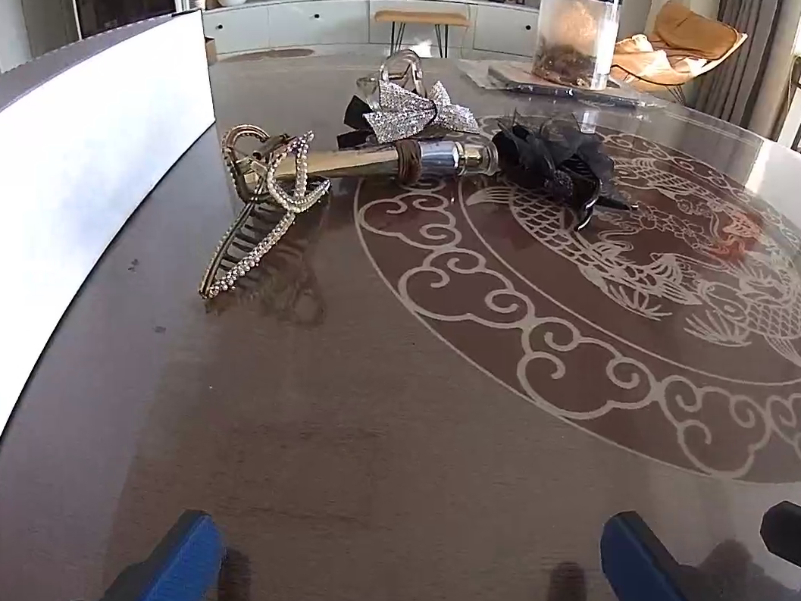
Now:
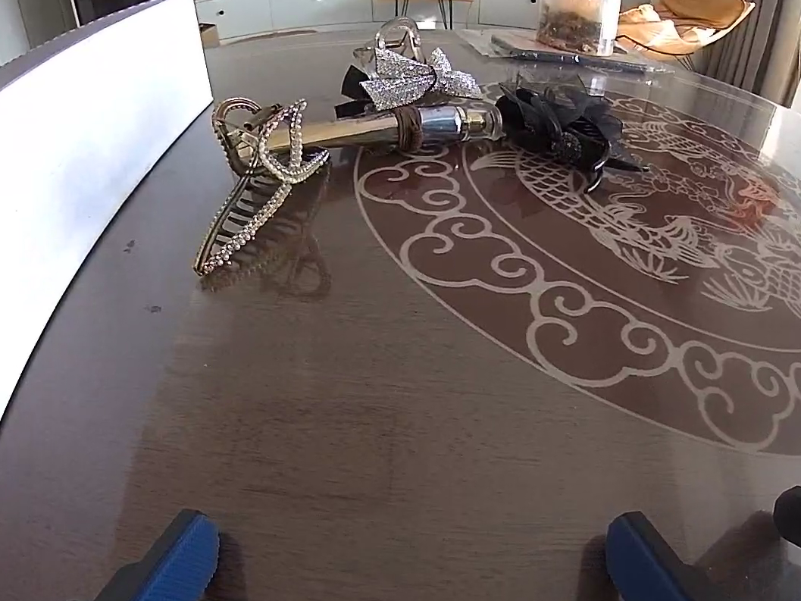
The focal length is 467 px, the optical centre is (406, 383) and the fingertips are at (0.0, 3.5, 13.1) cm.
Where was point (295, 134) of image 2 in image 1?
[301, 164]
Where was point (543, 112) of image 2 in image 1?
[538, 150]
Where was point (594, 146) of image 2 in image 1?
[585, 184]
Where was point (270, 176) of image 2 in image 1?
[274, 203]
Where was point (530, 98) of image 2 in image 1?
[525, 135]
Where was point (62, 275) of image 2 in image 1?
[67, 292]
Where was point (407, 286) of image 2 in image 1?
[404, 318]
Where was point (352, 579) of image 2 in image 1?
[350, 594]
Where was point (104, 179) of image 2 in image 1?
[108, 195]
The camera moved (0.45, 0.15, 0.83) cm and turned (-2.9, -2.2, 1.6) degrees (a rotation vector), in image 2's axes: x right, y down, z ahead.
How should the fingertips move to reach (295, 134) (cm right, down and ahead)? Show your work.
Same point in image 1: (301, 164)
Lens distortion: large, but it mostly cancels out here
Without the rotation = (301, 164) rotated by (2.9, 2.2, -1.6) degrees = (311, 139)
Parallax in x = 311 − 295 = 16 px
Pixels from centre = 311 − 406 = -95 px
Depth = (focal length × move right − pixels from centre × move ahead) ÷ parallax = (467 × 0.45 − (-95) × 0.83) ÷ 16 = (210.15 − (-78.85)) ÷ 16 = 289 ÷ 16 = 18.1 cm
Right of the camera ≈ -4.9 cm
Down from the camera ≈ -11.0 cm
From the fingertips = (right, down, depth) − fingertips = (-4.9, -11.0, 18.1) − (0.0, 3.5, 13.1) = (-4.9, -14.5, 5.0) cm
Between the fingers? no
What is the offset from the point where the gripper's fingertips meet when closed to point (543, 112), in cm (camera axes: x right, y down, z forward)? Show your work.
Same point in image 1: (538, 150)
Lens distortion: too large to triangulate
Depth by eye ≈ 21.2 cm
Right of the camera ≈ 7.3 cm
Down from the camera ≈ -14.5 cm
From the fingertips = (right, down, depth) − fingertips = (7.3, -14.5, 21.2) − (0.0, 3.5, 13.1) = (7.3, -18.0, 8.1) cm
Between the fingers? no
